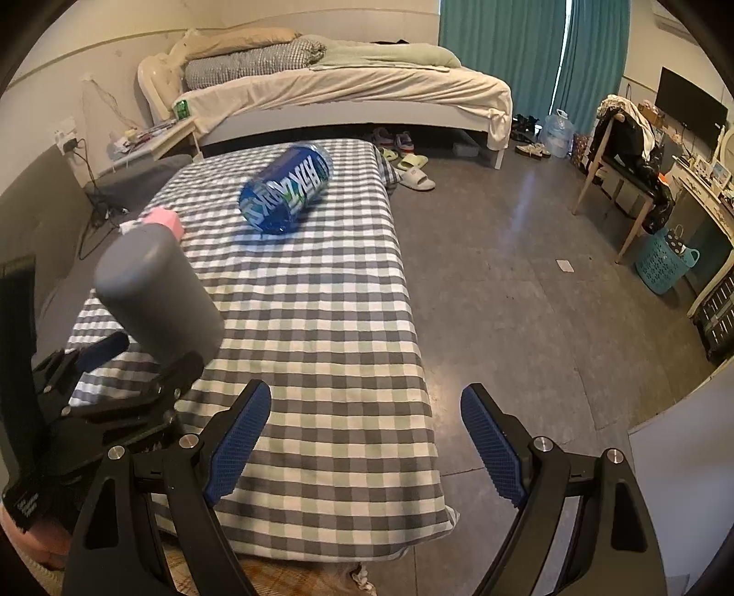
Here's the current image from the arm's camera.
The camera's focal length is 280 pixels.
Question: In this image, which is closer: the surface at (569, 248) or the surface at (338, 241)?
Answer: the surface at (338, 241)

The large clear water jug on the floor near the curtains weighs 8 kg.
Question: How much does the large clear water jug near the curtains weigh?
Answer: The water jug weighs 8 kg.

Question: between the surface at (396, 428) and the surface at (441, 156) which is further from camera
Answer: the surface at (441, 156)

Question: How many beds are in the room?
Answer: One bed

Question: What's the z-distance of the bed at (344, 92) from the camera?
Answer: approximately 45.7 inches

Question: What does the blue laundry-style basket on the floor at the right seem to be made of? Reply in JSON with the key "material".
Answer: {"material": "plastic"}

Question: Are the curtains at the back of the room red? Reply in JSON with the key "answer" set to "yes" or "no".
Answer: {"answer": "no"}

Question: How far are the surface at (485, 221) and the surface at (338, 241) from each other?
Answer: approximately 43.3 inches

